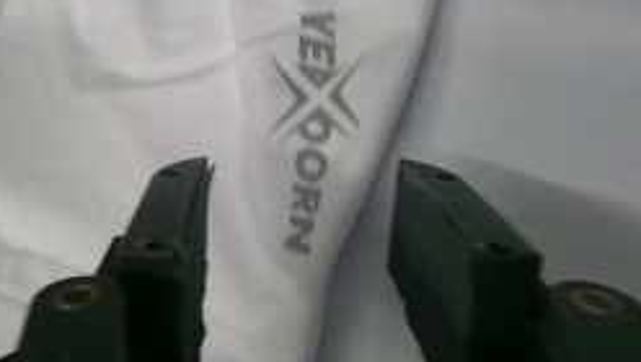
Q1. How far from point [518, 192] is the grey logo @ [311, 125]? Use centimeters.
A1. 5.2

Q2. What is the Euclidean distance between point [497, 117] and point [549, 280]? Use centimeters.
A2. 3.6

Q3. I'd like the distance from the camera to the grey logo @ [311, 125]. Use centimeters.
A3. 14.6

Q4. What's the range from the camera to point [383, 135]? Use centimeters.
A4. 13.9

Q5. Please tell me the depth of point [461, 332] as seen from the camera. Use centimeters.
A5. 7.6

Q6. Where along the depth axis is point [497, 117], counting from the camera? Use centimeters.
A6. 13.0

